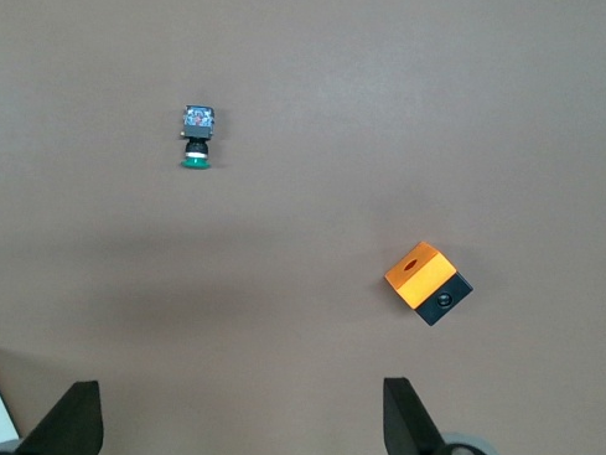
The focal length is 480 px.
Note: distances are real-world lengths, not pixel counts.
est. distance the spot at pixel (254,363) to the spot at pixel (217,124): 13.3in
depth reading for the spot at pixel (466,102): 25.0in
Distance (the spot at pixel (127,332), the spot at pixel (58,200)): 8.2in
distance camera to the spot at pixel (58,200): 25.0in
lens-to-spot at pixel (65,439) distance: 4.8in
the spot at pixel (127,332) z-depth: 26.4in
the spot at pixel (254,363) depth value: 27.0in
